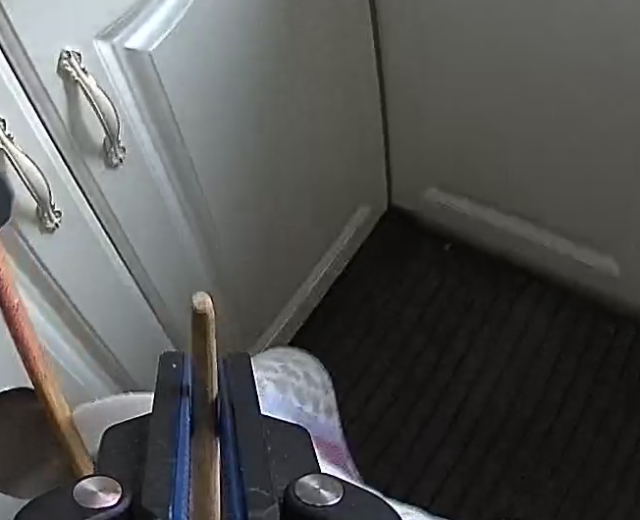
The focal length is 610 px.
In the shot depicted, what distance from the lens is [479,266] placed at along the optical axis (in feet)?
3.211

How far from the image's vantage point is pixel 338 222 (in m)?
0.874

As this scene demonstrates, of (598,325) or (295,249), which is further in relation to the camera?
(598,325)

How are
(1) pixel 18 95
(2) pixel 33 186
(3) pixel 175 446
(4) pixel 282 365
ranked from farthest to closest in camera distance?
1. (4) pixel 282 365
2. (2) pixel 33 186
3. (1) pixel 18 95
4. (3) pixel 175 446

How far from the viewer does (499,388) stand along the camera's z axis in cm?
85.8

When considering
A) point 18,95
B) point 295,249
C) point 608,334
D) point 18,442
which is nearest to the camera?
point 18,442

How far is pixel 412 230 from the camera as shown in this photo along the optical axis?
1.025 metres

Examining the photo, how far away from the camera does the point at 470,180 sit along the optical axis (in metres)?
0.863

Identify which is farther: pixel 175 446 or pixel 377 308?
pixel 377 308

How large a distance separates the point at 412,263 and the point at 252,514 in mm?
926

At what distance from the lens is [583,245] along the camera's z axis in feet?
2.703

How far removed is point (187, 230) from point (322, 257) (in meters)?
0.334

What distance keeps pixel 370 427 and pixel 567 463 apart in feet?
0.967

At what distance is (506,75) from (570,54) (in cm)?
9.4

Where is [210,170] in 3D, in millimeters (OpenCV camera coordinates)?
(-103, -85, 562)

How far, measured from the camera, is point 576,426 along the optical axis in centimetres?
80.5

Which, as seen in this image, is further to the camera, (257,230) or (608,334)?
(608,334)

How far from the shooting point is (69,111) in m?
0.389

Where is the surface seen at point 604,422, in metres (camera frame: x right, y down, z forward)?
(0.425, 0.237, 0.799)

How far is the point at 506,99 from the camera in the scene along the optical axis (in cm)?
71.4

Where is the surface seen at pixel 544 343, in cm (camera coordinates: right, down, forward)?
(35.0, 13.0, 88.8)

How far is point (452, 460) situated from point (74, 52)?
0.699m

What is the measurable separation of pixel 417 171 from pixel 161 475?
2.854 feet
